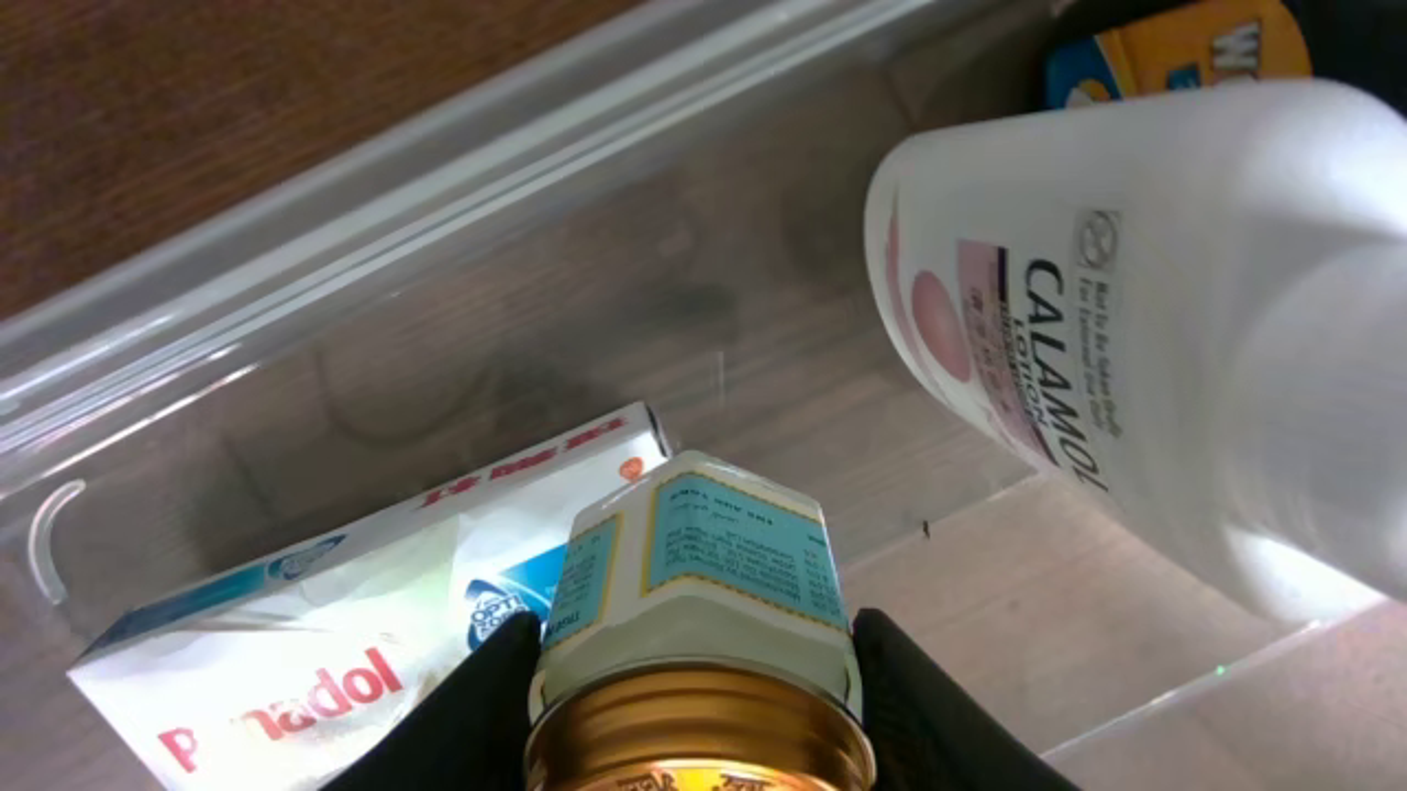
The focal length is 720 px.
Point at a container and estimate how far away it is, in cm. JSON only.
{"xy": [695, 682], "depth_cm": 6.7}
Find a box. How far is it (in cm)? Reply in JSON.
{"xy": [251, 677], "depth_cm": 13.8}
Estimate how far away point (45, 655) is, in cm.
16.8
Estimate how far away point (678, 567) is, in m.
0.08
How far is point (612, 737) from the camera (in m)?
0.07
